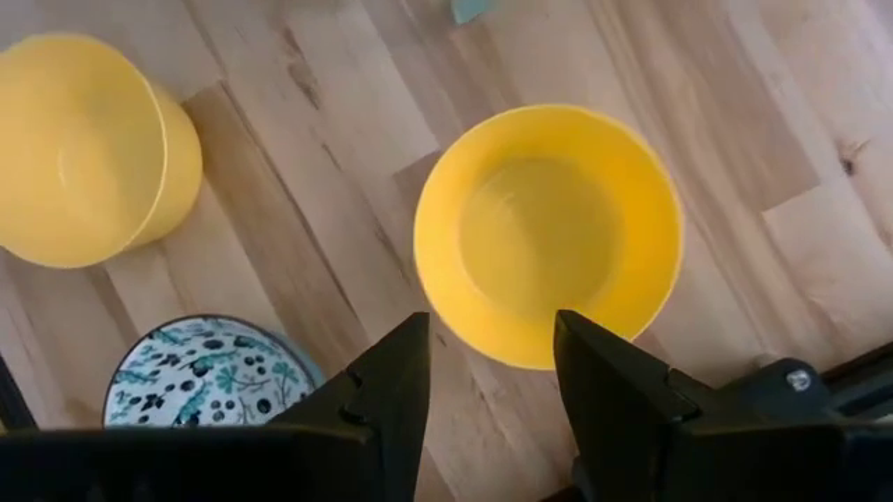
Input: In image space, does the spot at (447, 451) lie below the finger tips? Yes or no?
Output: Yes.
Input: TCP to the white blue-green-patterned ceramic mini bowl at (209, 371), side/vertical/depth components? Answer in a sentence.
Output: For the jaws to reach the white blue-green-patterned ceramic mini bowl at (209, 371), they need to travel 0.151 metres to the left, 0.100 metres down and 0.122 metres forward.
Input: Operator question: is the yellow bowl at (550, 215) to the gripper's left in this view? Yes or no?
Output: no
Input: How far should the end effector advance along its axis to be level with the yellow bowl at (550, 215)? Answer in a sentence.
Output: Measured along the approach axis, the fingertips are short of the yellow bowl at (550, 215) by 0.141 metres.
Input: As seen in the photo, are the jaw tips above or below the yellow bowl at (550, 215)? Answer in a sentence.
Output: The jaw tips appear below the yellow bowl at (550, 215) in the photo.
